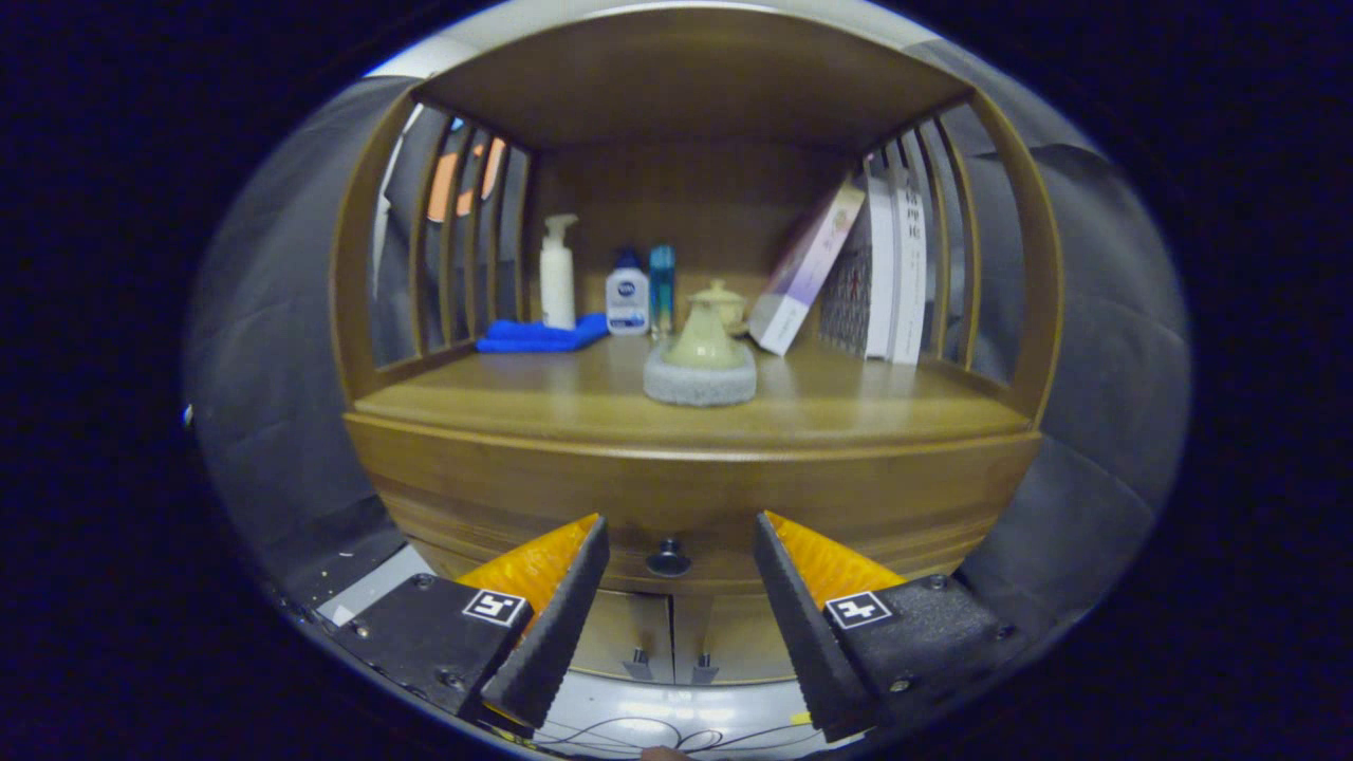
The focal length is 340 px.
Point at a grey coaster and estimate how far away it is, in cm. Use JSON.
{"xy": [692, 387], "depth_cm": 19.5}
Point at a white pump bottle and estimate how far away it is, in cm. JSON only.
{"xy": [556, 257], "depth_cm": 39.9}
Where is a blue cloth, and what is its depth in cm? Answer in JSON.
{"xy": [510, 339], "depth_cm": 36.1}
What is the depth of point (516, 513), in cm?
16.2
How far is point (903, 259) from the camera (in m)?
0.290
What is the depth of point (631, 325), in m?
0.462
